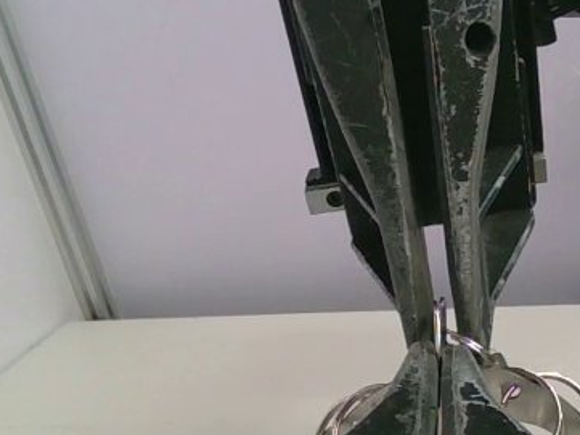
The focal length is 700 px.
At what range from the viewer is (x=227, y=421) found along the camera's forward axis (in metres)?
0.666

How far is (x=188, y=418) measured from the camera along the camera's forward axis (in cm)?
69.0

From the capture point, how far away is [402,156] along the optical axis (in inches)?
6.61

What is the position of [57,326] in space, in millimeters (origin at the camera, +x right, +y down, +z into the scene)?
(-288, 142, 961)

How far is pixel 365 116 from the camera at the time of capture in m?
0.173

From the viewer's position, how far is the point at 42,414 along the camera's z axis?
762 millimetres

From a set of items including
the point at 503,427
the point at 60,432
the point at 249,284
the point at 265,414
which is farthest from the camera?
the point at 249,284

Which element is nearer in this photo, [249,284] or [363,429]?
[363,429]

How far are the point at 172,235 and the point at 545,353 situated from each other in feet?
1.654

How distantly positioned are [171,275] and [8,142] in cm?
24.0

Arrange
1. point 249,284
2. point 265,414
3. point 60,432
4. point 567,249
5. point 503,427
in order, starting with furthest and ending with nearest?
point 249,284 > point 567,249 > point 60,432 > point 265,414 > point 503,427

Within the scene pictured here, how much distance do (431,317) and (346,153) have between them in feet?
0.245

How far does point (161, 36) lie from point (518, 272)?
49.1 cm

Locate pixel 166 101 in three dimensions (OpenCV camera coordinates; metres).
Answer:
(-0.137, -0.133, 0.879)

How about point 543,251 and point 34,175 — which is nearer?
point 543,251

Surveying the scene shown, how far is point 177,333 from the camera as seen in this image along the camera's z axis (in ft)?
2.864

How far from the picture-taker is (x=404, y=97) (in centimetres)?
18.4

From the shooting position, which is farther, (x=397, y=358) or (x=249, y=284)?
(x=249, y=284)

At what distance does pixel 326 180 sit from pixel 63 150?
0.774 m

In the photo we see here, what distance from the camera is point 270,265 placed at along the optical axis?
0.909m

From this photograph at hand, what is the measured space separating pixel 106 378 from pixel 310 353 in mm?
226

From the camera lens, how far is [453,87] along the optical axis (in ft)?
0.553

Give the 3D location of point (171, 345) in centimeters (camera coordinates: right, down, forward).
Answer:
(-13.3, 15.1, 84.6)
